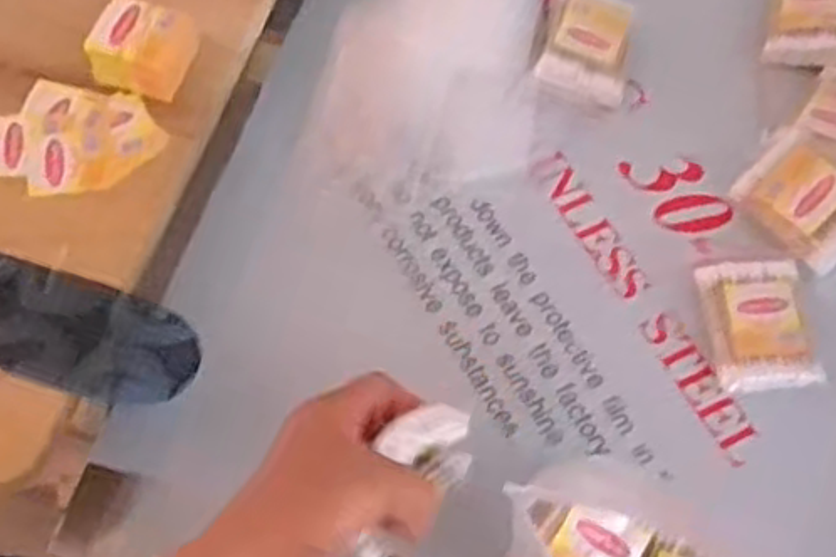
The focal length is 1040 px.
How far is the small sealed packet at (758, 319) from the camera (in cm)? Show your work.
Edge pixels: (740, 261), (772, 391)
Actual size ≈ 7.4 cm
Apparent size = √((772 - 740)² + (391 - 261)²) = 134 px
Depth = focal length × actual size / apparent size = 1040 × 7.4 / 134 = 57.4 cm
